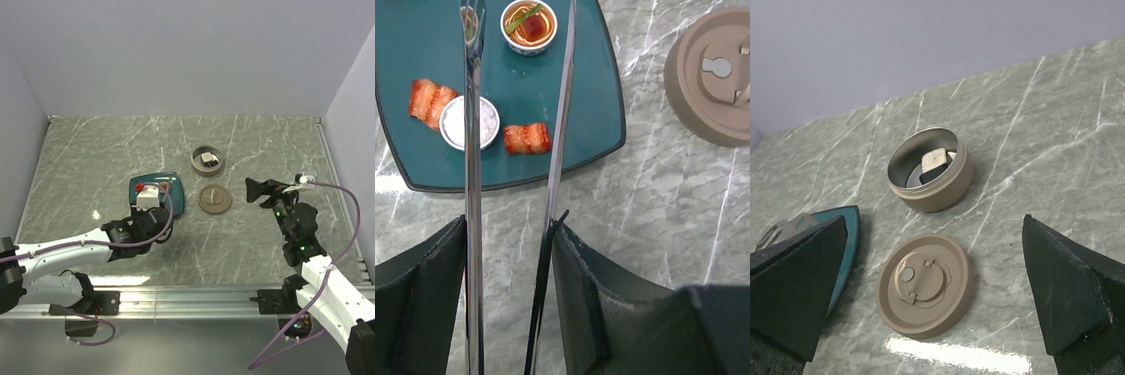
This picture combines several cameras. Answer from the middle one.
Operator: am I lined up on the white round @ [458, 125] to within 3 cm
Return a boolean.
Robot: false
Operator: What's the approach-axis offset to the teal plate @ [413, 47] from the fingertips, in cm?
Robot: 15.6
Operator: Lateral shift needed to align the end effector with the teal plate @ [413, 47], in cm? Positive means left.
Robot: 8.1
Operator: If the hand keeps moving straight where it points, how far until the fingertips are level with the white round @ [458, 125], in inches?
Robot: 3.6
